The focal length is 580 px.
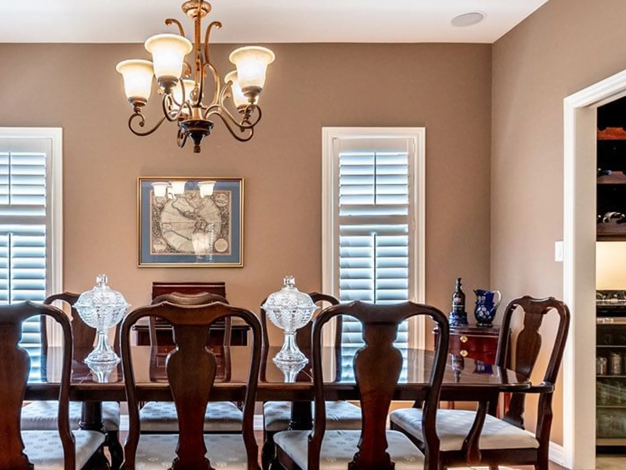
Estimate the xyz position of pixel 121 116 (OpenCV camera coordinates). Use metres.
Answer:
(-1.41, -0.87, 4.13)

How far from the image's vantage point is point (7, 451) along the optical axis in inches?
64.0

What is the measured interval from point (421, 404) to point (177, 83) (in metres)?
1.93

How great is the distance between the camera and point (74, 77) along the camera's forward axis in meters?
4.07

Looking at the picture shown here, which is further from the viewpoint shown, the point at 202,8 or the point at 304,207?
the point at 304,207

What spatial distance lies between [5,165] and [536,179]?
362 cm

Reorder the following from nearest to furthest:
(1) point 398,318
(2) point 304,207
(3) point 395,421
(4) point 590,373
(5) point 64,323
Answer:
(5) point 64,323, (1) point 398,318, (3) point 395,421, (4) point 590,373, (2) point 304,207

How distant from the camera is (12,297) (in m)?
3.88

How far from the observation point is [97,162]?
161 inches

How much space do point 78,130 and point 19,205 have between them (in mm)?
702

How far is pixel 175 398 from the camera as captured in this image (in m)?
1.69

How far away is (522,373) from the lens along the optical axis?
8.47ft

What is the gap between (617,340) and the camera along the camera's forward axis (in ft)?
13.4

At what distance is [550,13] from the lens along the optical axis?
160 inches

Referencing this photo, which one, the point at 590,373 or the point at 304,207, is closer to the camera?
the point at 590,373

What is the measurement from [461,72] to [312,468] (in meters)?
3.57

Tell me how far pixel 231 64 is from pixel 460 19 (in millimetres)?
1575

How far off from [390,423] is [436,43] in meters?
3.10

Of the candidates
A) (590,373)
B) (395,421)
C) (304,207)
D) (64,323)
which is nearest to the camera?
(64,323)

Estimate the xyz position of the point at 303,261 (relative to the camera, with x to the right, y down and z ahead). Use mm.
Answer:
(-99, 204, 4362)

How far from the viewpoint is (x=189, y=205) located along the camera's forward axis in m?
4.18

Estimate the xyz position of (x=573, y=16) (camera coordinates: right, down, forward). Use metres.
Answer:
(1.44, -1.25, 3.85)

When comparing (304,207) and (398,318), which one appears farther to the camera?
(304,207)
